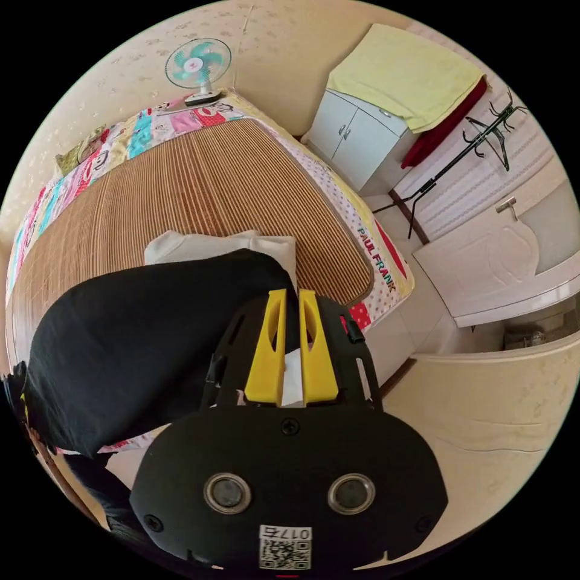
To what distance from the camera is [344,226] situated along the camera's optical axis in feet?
1.39

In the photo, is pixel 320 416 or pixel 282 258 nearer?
pixel 320 416

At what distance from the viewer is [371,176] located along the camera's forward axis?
1169mm

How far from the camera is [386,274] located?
0.41 m

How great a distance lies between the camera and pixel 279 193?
0.42 metres

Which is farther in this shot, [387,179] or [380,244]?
[387,179]

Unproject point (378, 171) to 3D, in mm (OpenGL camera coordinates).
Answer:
(747, 1075, -1113)

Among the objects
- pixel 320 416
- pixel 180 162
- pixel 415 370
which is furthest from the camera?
pixel 415 370

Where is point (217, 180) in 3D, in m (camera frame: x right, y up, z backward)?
(-0.215, 0.335, -0.401)

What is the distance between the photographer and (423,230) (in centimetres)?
148.8

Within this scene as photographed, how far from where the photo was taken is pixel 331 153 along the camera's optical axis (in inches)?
51.45

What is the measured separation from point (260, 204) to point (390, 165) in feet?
4.75

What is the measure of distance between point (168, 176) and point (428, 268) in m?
2.05

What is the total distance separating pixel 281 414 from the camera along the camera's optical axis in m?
0.05

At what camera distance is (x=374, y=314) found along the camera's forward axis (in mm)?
397

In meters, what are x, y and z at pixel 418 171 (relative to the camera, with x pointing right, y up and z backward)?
(1.312, 1.289, -1.171)

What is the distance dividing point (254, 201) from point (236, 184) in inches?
3.43

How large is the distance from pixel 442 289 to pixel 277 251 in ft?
6.25

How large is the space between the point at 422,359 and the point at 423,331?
14.44 inches

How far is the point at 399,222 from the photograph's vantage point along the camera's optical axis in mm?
1521

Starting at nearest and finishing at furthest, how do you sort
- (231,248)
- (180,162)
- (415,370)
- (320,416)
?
(320,416) < (231,248) < (180,162) < (415,370)

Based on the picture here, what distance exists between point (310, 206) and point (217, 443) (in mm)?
487

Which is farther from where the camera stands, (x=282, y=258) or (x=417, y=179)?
(x=417, y=179)
